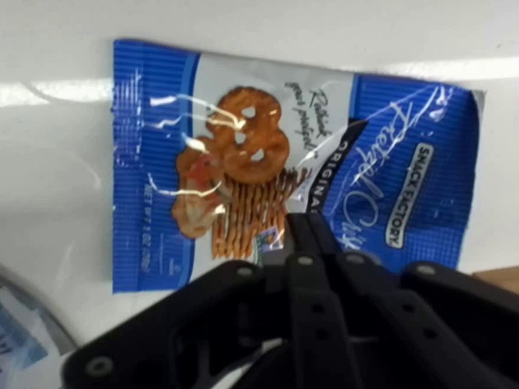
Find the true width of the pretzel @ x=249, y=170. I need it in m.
Maybe 0.030 m.
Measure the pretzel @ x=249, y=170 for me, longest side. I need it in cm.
It comes to about 4.7 cm.
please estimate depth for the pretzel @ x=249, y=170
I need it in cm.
21.1 cm from the camera.
